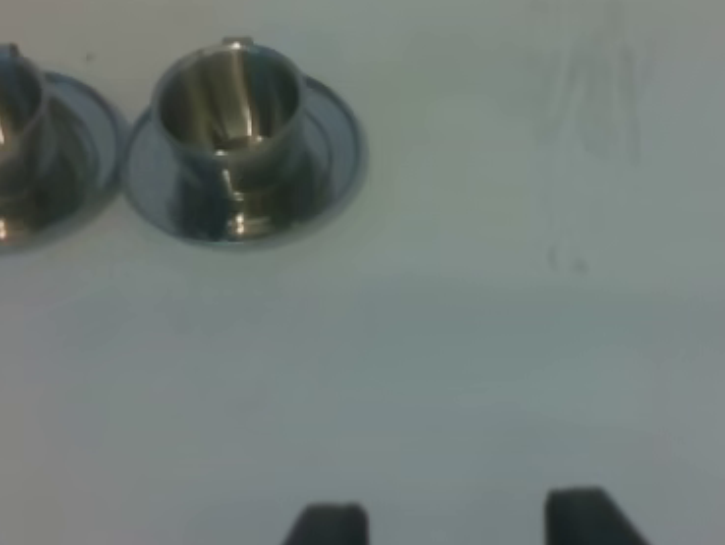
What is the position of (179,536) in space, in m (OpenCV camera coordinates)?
(-0.055, 0.079, 0.359)

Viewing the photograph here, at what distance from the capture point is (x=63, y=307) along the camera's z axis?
1.365 feet

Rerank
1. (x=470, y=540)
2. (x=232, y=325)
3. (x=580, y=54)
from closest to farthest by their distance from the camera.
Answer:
(x=470, y=540) < (x=232, y=325) < (x=580, y=54)

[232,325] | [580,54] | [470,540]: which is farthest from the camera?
[580,54]

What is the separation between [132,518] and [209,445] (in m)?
0.032

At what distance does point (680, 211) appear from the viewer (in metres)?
0.418

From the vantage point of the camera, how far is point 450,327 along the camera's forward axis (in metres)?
0.396

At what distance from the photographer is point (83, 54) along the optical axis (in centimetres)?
49.7

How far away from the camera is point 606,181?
1.411 feet

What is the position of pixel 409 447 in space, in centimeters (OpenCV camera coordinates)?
(1.5, 5.5, 37.0)

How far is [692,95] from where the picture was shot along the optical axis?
0.453 m

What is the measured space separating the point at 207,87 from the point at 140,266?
0.224 ft

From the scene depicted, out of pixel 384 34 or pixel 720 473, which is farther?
pixel 384 34

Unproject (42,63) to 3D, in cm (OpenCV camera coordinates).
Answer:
(-13.2, -8.6, 49.5)

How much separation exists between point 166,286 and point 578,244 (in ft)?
0.478

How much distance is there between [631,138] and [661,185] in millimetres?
25

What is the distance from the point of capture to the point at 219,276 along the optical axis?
41.9cm

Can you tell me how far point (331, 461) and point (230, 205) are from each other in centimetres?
10.7

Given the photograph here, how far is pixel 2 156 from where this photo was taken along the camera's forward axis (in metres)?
0.410

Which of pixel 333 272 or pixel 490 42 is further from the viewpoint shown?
pixel 490 42

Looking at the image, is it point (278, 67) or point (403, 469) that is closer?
point (403, 469)

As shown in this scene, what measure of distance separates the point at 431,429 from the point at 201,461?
0.238 ft

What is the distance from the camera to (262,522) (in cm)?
35.9
